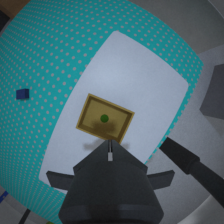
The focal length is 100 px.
- Are the gripper and the tray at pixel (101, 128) aligned to within 1 centimeter?
a) No b) Yes
- a) No
- What two moves in the plane at right angles to the fingers would put the TCP in line with the block?
a) 25 centimeters to the right and 10 centimeters up b) 25 centimeters to the left and 10 centimeters down c) 25 centimeters to the right and 10 centimeters down d) 25 centimeters to the left and 10 centimeters up
- d) 25 centimeters to the left and 10 centimeters up
- if the hand moves 3 centimeters straight ahead, does it still fall short of the block
a) Yes b) No
- a) Yes
